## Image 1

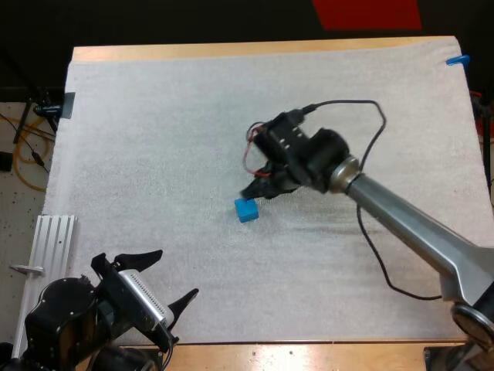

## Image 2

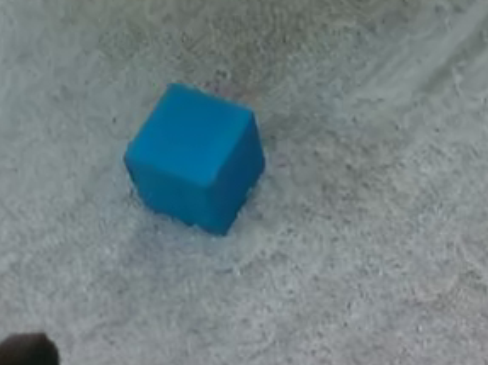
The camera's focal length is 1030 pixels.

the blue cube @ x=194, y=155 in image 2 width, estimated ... 6 cm
